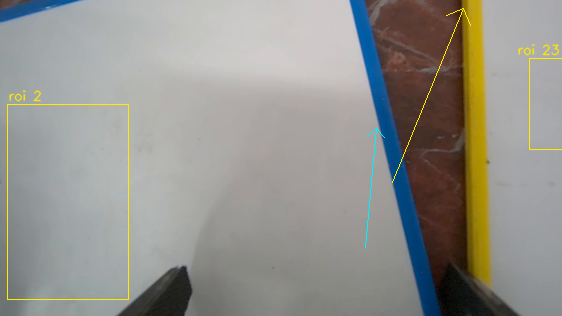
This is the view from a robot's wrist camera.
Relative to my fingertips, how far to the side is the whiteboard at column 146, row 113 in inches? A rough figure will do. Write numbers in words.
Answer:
Three inches left
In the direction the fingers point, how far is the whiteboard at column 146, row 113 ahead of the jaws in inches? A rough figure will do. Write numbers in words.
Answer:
Two inches
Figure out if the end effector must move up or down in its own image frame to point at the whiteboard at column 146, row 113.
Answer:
Up
